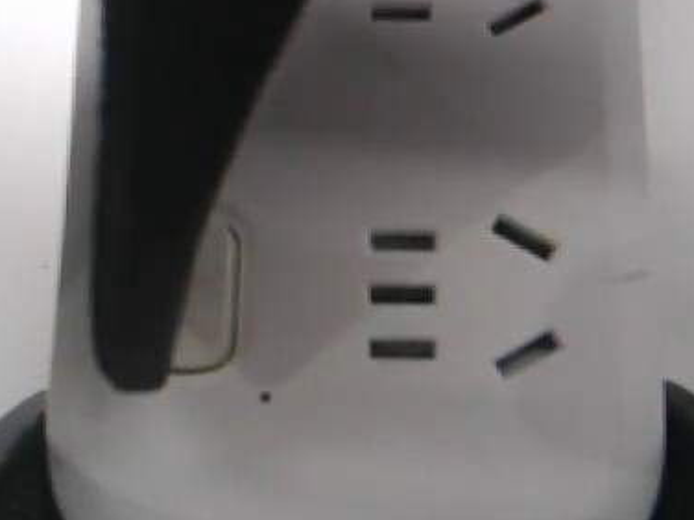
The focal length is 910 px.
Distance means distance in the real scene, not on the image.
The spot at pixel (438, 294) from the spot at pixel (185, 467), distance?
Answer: approx. 1.4 inches
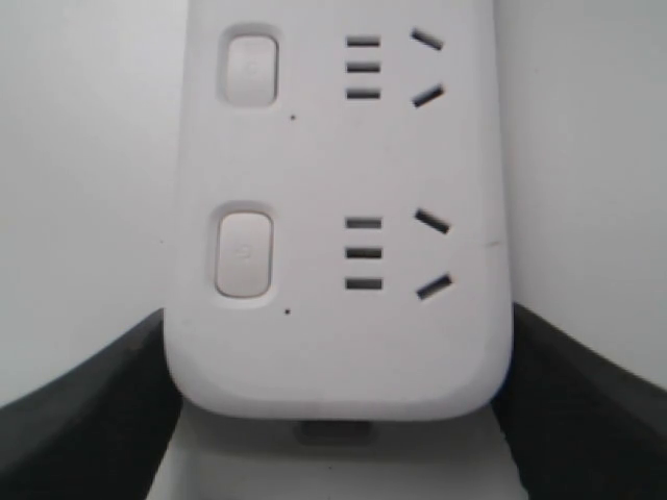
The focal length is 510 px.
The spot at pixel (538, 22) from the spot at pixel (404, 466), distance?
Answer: approx. 5.1 inches
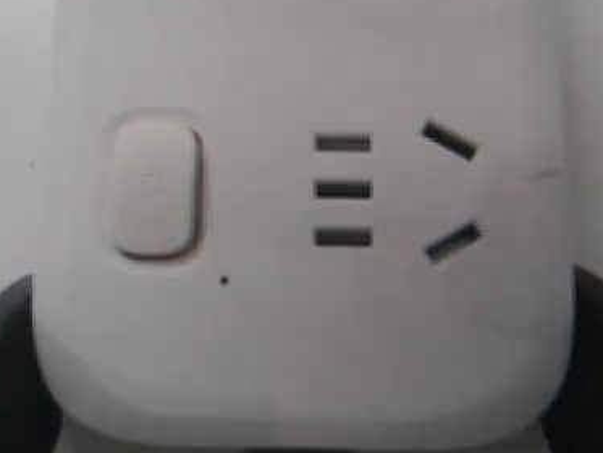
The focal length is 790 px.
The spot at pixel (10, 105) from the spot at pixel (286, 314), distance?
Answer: approx. 2.8 inches
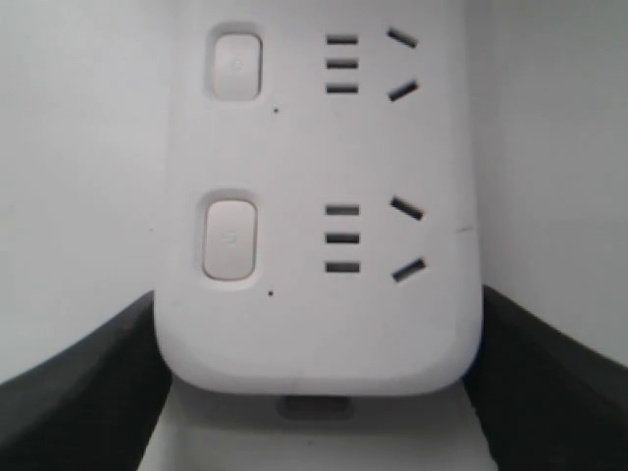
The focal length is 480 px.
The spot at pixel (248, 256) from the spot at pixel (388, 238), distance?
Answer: approx. 1.2 inches
